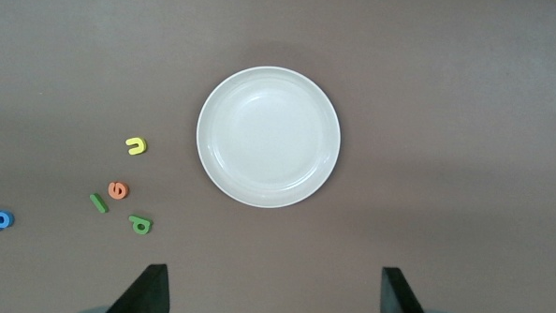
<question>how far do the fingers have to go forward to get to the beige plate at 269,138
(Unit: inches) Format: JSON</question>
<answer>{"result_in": 14.3}</answer>
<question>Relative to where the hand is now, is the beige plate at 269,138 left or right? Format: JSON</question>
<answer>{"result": "left"}</answer>
